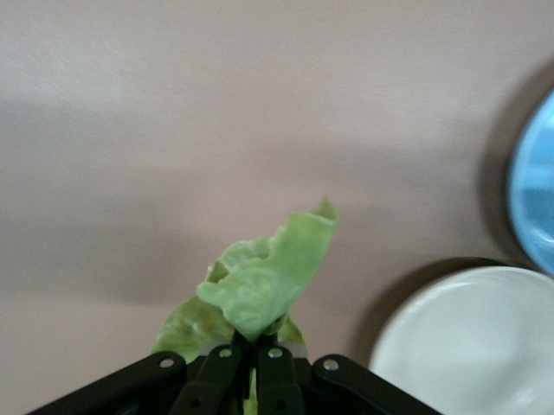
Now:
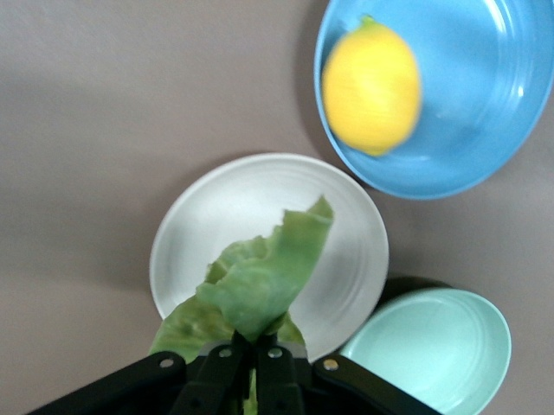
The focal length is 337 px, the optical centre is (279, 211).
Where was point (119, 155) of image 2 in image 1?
[331, 281]
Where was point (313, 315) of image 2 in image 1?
[505, 395]
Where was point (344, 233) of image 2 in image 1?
[534, 321]
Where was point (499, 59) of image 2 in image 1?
out of view
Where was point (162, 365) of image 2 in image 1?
on the gripper
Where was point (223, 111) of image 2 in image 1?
[418, 231]
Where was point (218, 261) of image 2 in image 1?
moved
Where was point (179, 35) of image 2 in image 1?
[381, 177]
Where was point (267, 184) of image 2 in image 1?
[462, 289]
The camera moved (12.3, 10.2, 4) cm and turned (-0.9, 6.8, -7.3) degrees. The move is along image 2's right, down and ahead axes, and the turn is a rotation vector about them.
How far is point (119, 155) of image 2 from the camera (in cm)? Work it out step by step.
Same point in image 1: (331, 281)
Lens distortion: small
Corrected for the turn = (331, 281) rotated by (0.9, -6.8, 7.3) degrees = (282, 278)
Shift in x = 282 − 119 = 163 px
Pixels from centre = 282 − 279 = 3 px
Depth = (focal length × move right − pixels from centre × move ahead) ÷ shift = (337 × 12.3 − 3 × 4) ÷ 163 = (4145.1 − 12) ÷ 163 = 4133.1 ÷ 163 = 25.4 cm
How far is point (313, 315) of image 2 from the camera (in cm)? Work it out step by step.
Same point in image 1: (505, 395)
Lens distortion: small
Corrected for the turn = (505, 395) rotated by (0.9, -6.8, 7.3) degrees = (427, 400)
Shift in x = 427 − 313 = 114 px
Pixels from centre = 427 − 279 = 148 px
Depth = (focal length × move right − pixels from centre × move ahead) ÷ shift = (337 × 12.3 − 148 × 4) ÷ 114 = (4145.1 − 592) ÷ 114 = 3553.1 ÷ 114 = 31.2 cm
